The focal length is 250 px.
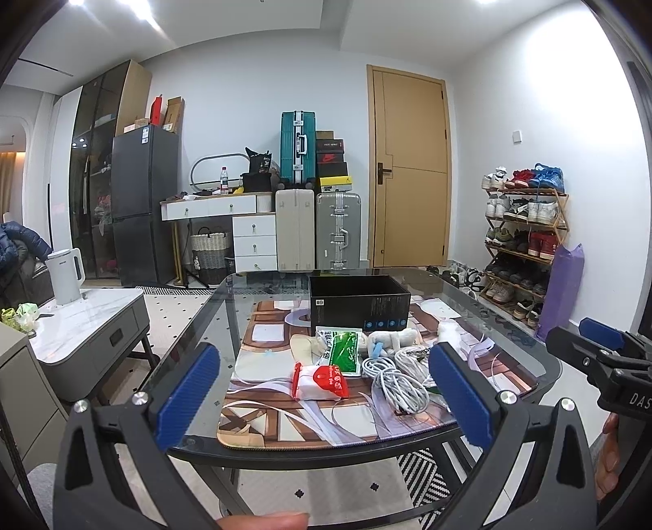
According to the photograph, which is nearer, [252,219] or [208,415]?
[208,415]

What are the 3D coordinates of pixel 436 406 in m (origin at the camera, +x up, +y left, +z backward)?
(-0.163, -0.135, -0.249)

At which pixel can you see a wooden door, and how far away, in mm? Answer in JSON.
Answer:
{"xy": [412, 171], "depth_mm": 2296}

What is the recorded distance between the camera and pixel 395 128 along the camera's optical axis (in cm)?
215.9

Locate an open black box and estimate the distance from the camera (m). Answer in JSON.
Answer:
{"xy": [359, 303], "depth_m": 0.415}

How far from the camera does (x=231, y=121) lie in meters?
2.003

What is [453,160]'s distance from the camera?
7.478ft

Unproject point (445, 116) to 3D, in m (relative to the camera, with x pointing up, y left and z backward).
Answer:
(1.696, -1.327, -2.137)

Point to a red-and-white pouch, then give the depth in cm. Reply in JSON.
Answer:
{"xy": [322, 381], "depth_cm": 27.7}

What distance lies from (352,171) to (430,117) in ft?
3.631

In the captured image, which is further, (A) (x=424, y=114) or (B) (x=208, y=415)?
(A) (x=424, y=114)

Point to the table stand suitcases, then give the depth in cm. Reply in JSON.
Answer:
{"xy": [322, 228], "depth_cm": 189.4}

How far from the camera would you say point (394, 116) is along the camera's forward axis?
212.2cm

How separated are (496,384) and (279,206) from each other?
5.861 feet

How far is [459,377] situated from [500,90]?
252.8 centimetres

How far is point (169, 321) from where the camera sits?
1323 millimetres

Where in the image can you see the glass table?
(192, 326)

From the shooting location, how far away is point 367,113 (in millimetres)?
2099

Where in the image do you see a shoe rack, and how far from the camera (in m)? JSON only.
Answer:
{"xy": [526, 240], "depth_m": 1.273}

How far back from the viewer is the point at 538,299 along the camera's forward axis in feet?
3.826

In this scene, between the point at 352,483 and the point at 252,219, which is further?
the point at 252,219

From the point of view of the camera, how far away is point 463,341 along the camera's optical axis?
0.387 m

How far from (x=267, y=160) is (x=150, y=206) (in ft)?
3.518
